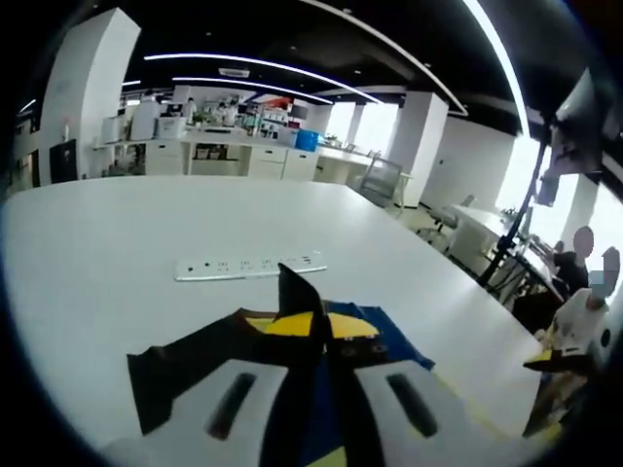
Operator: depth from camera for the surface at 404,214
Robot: 3.7 metres
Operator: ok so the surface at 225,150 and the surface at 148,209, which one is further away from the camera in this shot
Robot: the surface at 225,150
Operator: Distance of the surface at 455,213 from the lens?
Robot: 1.8 metres
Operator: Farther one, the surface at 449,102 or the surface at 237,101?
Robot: the surface at 237,101
